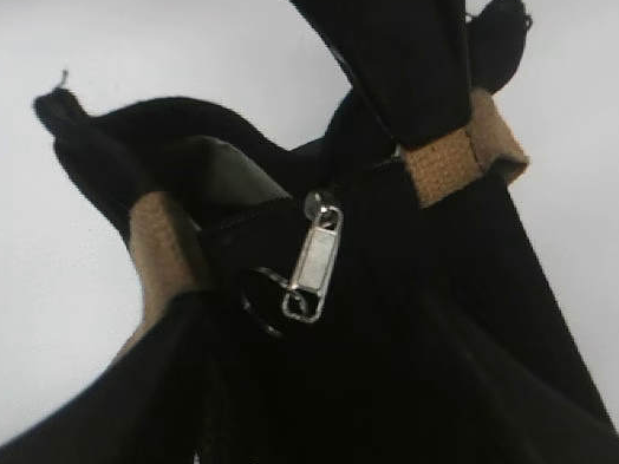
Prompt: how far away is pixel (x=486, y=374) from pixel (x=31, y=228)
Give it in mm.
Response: 306

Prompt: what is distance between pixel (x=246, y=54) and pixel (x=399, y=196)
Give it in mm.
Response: 276

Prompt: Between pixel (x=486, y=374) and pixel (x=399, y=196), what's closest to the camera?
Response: pixel (x=486, y=374)

